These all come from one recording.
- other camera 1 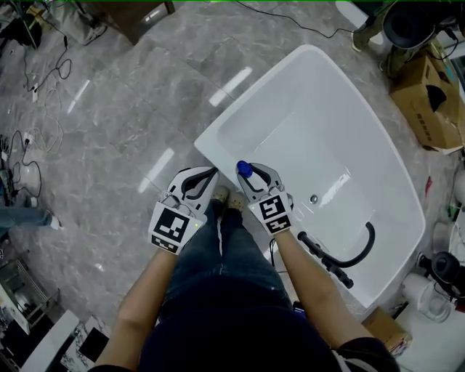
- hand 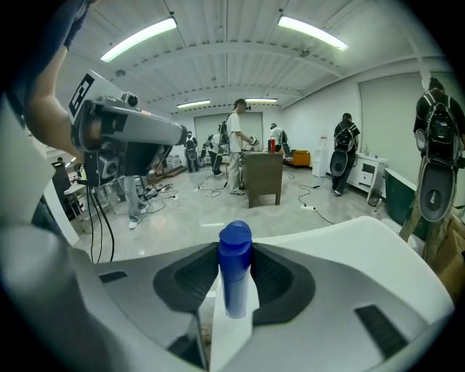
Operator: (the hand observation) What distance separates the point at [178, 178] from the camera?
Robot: 3.79 meters
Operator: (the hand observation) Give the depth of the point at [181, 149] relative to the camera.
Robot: 5.28 meters
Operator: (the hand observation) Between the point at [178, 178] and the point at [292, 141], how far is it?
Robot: 5.37 meters
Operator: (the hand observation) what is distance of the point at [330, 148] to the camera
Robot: 2.58 meters
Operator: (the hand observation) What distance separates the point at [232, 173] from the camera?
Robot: 2.00 meters
